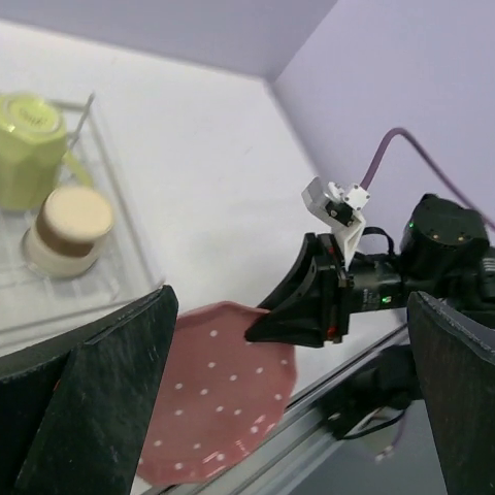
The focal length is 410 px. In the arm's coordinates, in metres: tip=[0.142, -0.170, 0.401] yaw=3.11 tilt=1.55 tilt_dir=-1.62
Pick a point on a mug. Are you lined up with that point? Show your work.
Mug: at (20, 144)
Where the gripper would land if it went straight down: (44, 457)
Error right in the image ~ -0.137 m
Error up in the image ~ 0.229 m
Image right, in the arm's axes = (cos(yaw), sin(yaw)) = (cos(3.11), sin(3.11)) = (-1.000, 0.032)
Image up, in the arm's axes = (-sin(yaw), cos(yaw)) = (-0.032, -1.000)
Move = error right * image right + error up * image up = -0.137 * (-1.000, 0.032) + 0.229 * (-0.032, -1.000) = (0.130, -0.233) m
New position = tip + move = (0.142, -0.170) + (0.130, -0.233) = (0.272, -0.403) m
Distance to move = sqrt(0.130**2 + (-0.233)**2) = 0.267 m
Lined up (within 0.02 m)? 0.267 >= 0.02, so no
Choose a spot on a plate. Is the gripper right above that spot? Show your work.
Plate: at (216, 397)
Where the gripper would land if it went straight down: (44, 457)
Error right in the image ~ 0.120 m
Error up in the image ~ 0.058 m
Image right, in the arm's axes = (cos(yaw), sin(yaw)) = (cos(3.11), sin(3.11)) = (-1.000, 0.032)
Image up, in the arm's axes = (-sin(yaw), cos(yaw)) = (-0.032, -1.000)
Move = error right * image right + error up * image up = 0.120 * (-1.000, 0.032) + 0.058 * (-0.032, -1.000) = (-0.122, -0.054) m
New position = tip + move = (0.142, -0.170) + (-0.122, -0.054) = (0.020, -0.224) m
Distance to move = sqrt((-0.122)**2 + (-0.054)**2) = 0.133 m
Lined up (within 0.02 m)? 0.133 >= 0.02, so no
